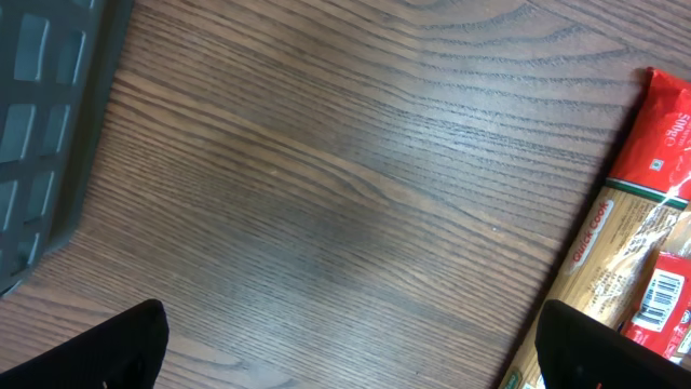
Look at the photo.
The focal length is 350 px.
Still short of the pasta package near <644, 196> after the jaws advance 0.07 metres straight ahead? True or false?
True.
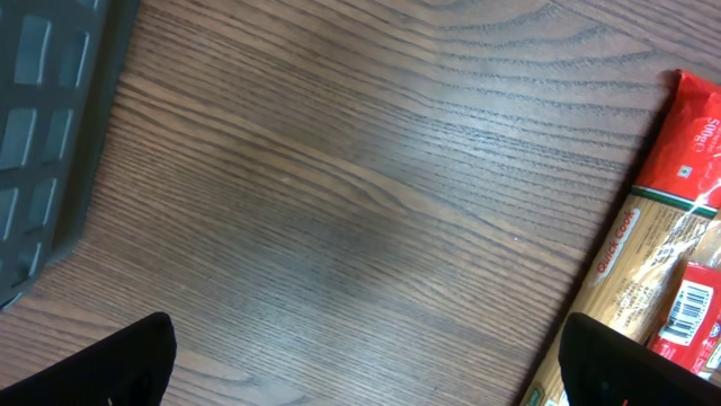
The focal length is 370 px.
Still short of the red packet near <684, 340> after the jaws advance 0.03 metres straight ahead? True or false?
True.
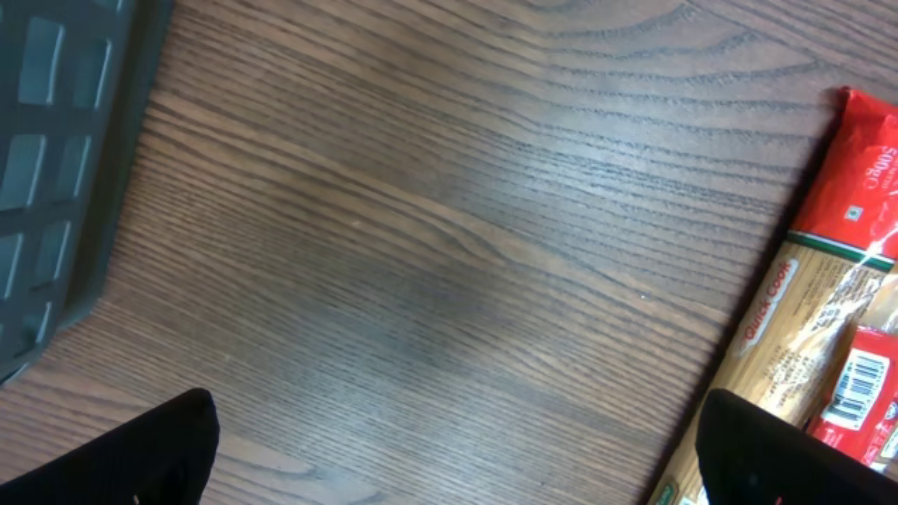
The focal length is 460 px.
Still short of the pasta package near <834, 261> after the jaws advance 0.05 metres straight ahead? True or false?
True.
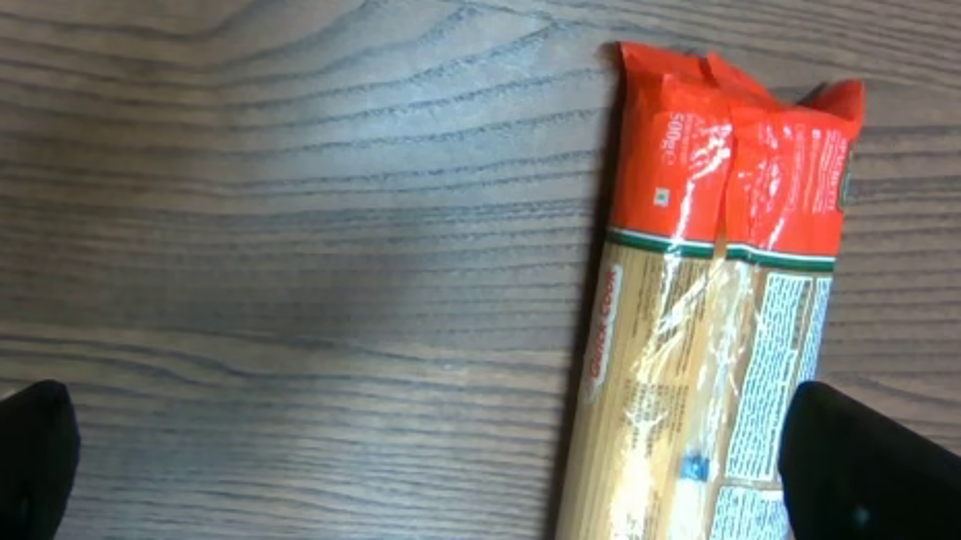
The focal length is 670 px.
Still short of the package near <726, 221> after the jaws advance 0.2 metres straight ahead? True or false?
False.
